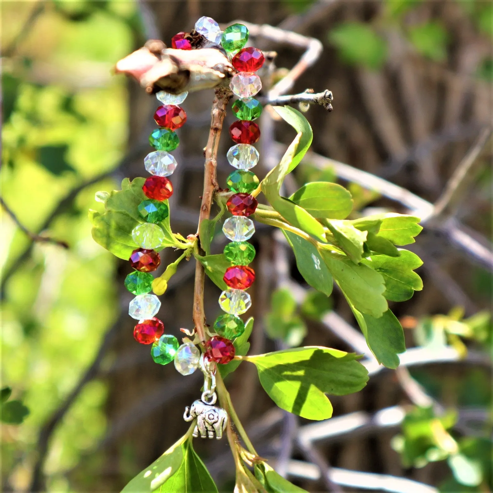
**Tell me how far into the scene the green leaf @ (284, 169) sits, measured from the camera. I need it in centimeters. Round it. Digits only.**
20

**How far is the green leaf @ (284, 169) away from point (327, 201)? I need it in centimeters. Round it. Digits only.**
2

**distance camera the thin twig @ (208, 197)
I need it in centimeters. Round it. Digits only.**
21

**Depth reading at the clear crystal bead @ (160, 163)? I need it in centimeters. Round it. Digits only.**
22

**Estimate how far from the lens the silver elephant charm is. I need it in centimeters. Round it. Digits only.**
21

